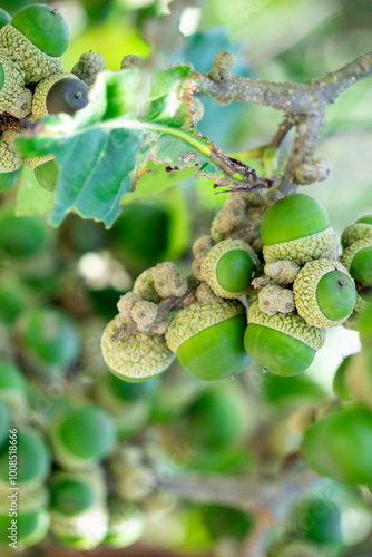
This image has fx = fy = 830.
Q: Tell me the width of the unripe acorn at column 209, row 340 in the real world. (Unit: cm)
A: About 1.8 cm.
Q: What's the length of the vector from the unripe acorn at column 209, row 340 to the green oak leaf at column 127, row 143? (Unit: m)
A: About 0.051 m.
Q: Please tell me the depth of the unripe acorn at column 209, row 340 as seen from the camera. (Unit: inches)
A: About 7.9 in.
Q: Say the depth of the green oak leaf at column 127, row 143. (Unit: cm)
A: About 18.5 cm.
